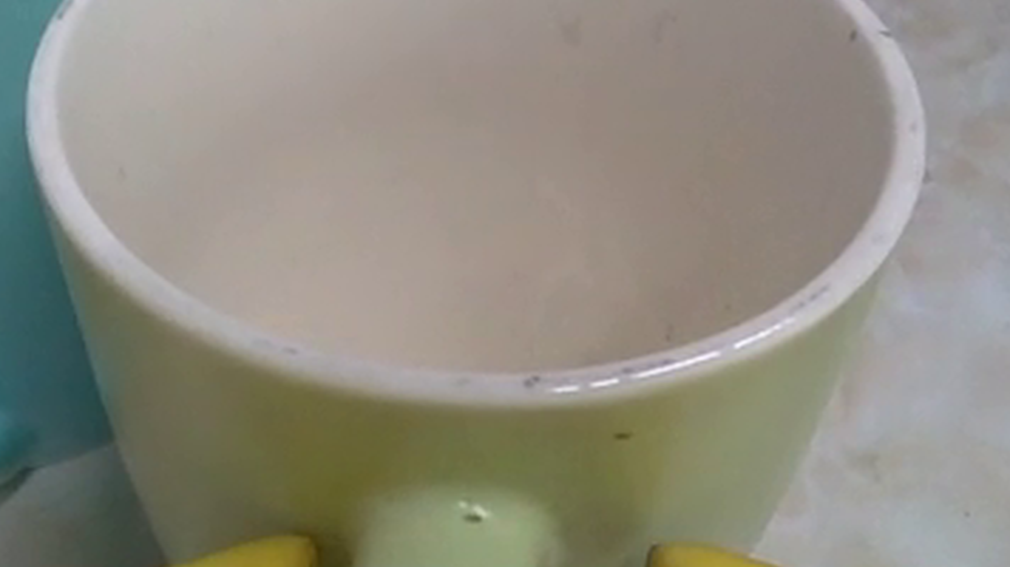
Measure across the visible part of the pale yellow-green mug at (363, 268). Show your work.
True span ≈ 7.8 cm
Edges: (39, 55), (760, 528)
Apparent span = √((760 - 39)² + (528 - 55)²) = 862 px
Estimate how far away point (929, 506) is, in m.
0.188
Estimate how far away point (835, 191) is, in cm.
11.0
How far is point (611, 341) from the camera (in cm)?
15.2
